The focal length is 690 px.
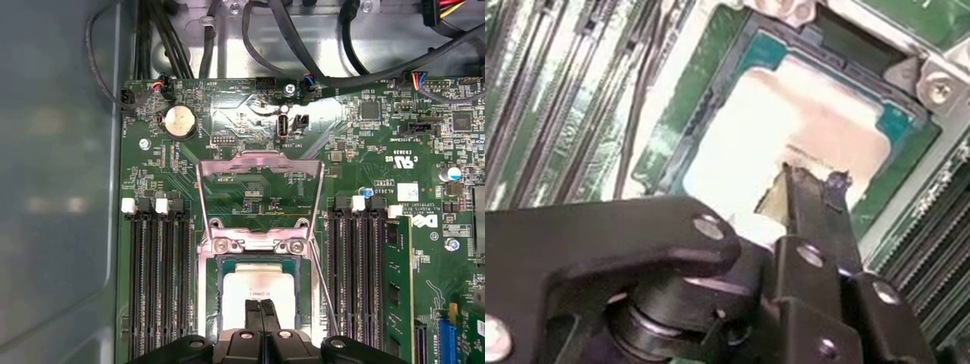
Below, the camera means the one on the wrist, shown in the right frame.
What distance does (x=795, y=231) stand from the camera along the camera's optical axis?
135 mm

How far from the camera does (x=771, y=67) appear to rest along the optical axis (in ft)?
0.543

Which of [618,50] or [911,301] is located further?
[911,301]

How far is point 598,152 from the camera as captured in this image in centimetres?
18.1

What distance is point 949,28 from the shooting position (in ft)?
0.545

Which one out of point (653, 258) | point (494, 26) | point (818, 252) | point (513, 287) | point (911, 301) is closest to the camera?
point (513, 287)

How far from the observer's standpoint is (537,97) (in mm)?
174

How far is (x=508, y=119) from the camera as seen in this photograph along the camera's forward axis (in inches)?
6.96

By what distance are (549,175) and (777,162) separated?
0.061 meters

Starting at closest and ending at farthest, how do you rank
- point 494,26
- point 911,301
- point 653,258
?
1. point 653,258
2. point 494,26
3. point 911,301

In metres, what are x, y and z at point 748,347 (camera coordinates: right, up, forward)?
(0.003, -0.025, 0.100)

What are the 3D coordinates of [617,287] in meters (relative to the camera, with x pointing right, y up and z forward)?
(-0.016, -0.015, 0.099)

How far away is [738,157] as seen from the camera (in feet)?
0.573

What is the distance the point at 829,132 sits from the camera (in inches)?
6.73

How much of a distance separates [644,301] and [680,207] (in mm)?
17

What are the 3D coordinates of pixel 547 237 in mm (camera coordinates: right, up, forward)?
(-23, -7, 90)

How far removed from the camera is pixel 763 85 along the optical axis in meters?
0.166

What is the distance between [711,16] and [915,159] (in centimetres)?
6.5

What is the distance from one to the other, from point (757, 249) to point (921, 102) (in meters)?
0.071

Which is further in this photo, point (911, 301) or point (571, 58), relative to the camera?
point (911, 301)

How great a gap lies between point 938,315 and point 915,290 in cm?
1.3

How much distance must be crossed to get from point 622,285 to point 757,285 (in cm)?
2.5

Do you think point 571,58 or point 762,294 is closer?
point 762,294
